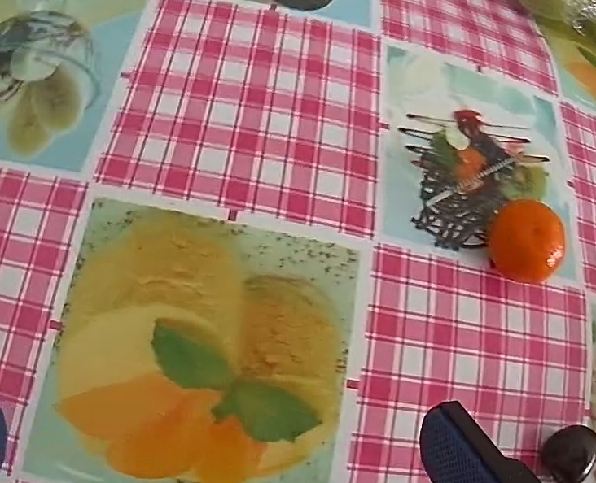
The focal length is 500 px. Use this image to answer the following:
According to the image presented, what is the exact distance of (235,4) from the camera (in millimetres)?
252

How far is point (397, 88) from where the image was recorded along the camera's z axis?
252 millimetres

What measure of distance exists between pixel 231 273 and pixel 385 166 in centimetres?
9.0

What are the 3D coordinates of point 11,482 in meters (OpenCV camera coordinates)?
(-0.102, 0.090, 0.146)

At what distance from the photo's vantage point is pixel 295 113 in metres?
0.232

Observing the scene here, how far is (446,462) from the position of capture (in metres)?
0.100

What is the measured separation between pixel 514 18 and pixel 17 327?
35.7 cm

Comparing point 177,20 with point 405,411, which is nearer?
point 405,411

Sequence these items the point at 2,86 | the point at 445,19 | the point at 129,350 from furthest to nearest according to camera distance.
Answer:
the point at 445,19, the point at 2,86, the point at 129,350

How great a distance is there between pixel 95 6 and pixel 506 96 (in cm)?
23.7

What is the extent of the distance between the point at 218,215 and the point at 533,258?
137mm

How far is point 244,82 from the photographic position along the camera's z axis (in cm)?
23.4

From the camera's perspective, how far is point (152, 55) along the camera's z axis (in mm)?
230

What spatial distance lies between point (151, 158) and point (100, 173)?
23mm

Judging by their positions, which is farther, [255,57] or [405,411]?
[255,57]

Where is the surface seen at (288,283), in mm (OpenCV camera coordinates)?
(-4, 17, 200)

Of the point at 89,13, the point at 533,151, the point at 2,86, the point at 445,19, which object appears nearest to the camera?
the point at 2,86

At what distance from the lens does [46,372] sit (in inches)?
6.51

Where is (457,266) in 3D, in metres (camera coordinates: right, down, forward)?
(0.073, 0.011, 0.220)

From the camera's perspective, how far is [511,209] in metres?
0.208

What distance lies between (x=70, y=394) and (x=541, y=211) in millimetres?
208

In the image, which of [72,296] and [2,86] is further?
[2,86]

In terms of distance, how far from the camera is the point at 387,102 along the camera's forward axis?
24.7 centimetres
